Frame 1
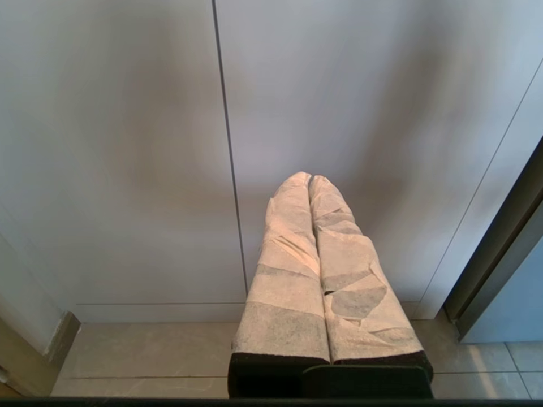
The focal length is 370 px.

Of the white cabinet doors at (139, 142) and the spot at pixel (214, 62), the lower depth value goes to the spot at pixel (214, 62).
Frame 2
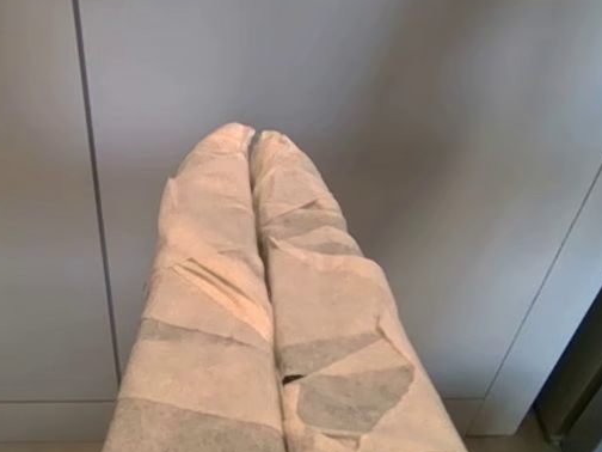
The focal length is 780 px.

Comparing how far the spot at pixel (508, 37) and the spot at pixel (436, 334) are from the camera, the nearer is the spot at pixel (508, 37).
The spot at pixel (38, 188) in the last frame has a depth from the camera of 654 mm.
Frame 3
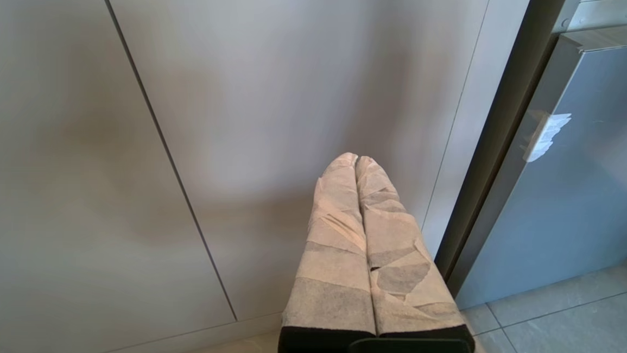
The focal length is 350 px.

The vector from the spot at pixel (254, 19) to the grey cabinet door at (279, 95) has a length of 103 mm.
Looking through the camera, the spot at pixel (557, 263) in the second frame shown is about 853 mm away.
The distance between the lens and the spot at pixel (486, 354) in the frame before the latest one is 960 mm.
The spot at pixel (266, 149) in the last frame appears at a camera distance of 539 mm.
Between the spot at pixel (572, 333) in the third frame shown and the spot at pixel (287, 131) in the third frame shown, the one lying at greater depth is the spot at pixel (572, 333) in the third frame shown.
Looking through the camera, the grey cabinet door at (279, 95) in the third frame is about 486 mm away.
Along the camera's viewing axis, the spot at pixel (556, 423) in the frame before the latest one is 1059 mm out.
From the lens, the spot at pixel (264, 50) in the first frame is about 495 mm away.
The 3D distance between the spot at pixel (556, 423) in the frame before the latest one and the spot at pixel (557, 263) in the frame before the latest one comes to 299 mm.
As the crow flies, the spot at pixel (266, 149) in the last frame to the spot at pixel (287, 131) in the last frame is 43 mm.
